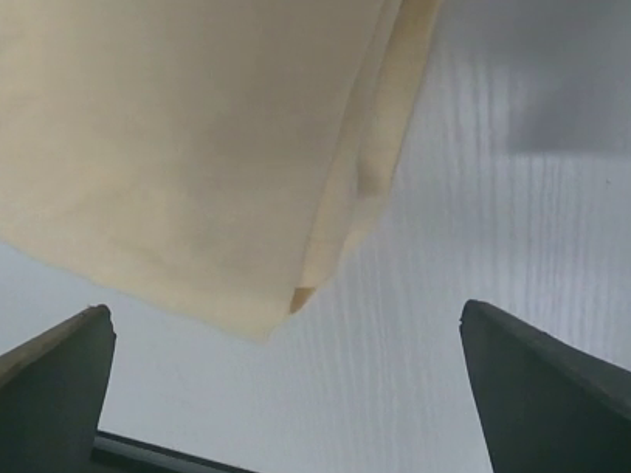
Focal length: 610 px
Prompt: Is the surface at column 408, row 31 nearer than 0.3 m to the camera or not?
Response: Yes

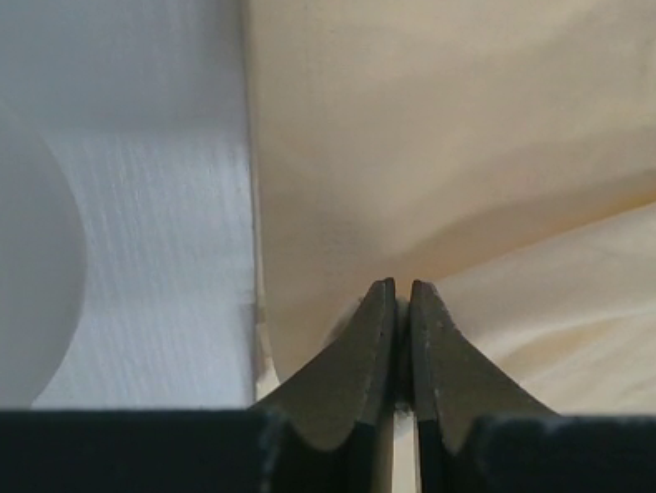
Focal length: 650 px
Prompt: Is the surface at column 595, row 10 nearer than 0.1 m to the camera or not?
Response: No

